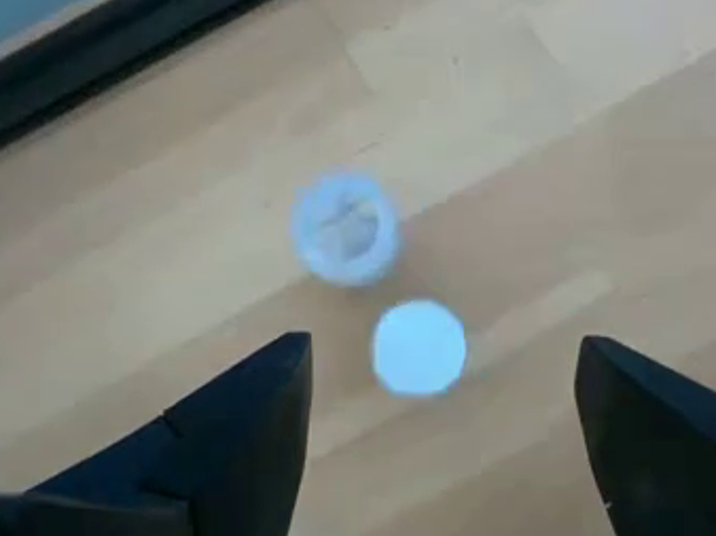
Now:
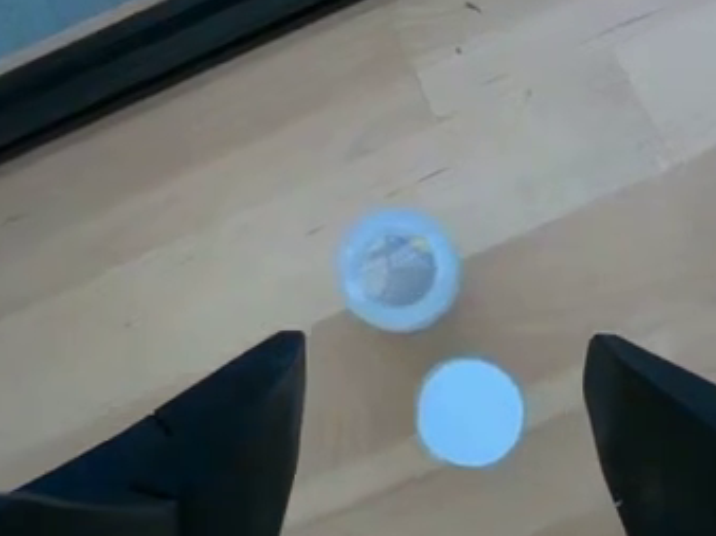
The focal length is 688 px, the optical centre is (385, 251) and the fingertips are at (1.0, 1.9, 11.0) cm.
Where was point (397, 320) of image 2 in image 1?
[350, 275]
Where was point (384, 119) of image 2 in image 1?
[325, 97]
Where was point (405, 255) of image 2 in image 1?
[352, 214]
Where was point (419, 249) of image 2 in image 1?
[367, 213]
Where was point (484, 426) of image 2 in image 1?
[433, 361]
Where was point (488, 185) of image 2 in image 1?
[425, 149]
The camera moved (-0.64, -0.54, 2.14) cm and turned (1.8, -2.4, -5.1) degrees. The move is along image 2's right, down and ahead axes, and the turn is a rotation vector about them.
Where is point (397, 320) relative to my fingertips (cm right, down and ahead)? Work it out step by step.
In image 1: (350, 275)
Lens distortion: small
With the camera's turn undone = (350, 275) rotated by (-1.8, 2.4, 5.1) degrees = (376, 295)
Parallax in y = 295 - 320 = -25 px
Pixels from centre = 295 - 251 = 44 px
Depth = (focal length * move down - pixels from centre * move ahead) / parallax = (688 * (-0.54) - 44 * 2.14) / (-25) = (-371.52 - 94.16) / (-25) = -465.68 / (-25) = 18.6 cm
Right of the camera = (x - centre x) * depth / focal length = (397 - 385) * 18.6 / 688 = 0.3 cm
Down from the camera = (y - centre y) * depth / focal length = (320 - 251) * 18.6 / 688 = 1.9 cm
Offset = (right, down, depth) - fingertips = (0.3, 1.9, 18.6) - (1.0, 1.9, 11.0) = (-0.7, 0.0, 7.6) cm
Would closing now pinch that exact spot? no
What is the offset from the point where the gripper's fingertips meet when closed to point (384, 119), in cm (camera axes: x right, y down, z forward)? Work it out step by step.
In image 1: (325, 97)
Lens distortion: small
With the camera's turn undone = (325, 97) rotated by (-1.8, 2.4, 5.1) degrees = (367, 116)
Parallax in x = 367 - 384 = -17 px
Pixels from centre = 367 - 385 = -18 px
Depth = (focal length * move right - pixels from centre * move ahead) / parallax = (688 * (-0.64) - (-18) * 2.14) / (-17) = (-440.32 - (-38.52)) / (-17) = -401.8 / (-17) = 23.6 cm
Right of the camera = (x - centre x) * depth / focal length = (384 - 385) * 23.6 / 688 = 0.0 cm
Down from the camera = (y - centre y) * depth / focal length = (119 - 251) * 23.6 / 688 = -4.5 cm
Offset = (right, down, depth) - fingertips = (0.0, -4.5, 23.6) - (1.0, 1.9, 11.0) = (-1.0, -6.4, 12.6) cm
Would closing now pinch that exact spot? no
